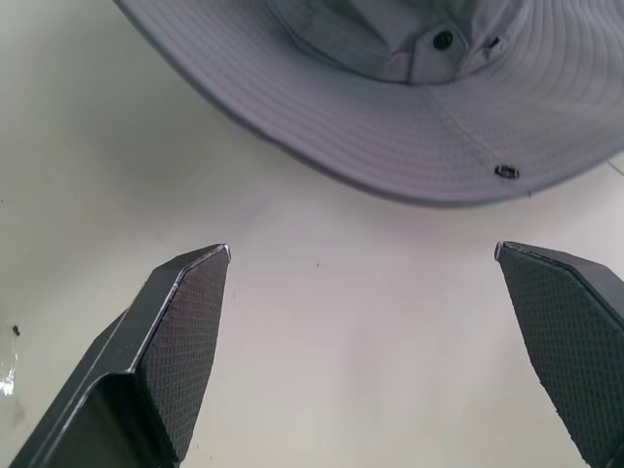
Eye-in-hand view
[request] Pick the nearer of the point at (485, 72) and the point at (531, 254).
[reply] point at (531, 254)
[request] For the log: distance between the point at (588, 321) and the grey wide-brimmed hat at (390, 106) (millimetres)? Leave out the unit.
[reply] 133
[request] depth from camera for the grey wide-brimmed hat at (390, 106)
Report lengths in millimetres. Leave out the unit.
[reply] 178
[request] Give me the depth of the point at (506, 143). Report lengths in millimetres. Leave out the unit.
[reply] 174
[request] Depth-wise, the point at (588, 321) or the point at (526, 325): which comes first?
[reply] point at (588, 321)
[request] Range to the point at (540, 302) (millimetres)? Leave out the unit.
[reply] 82
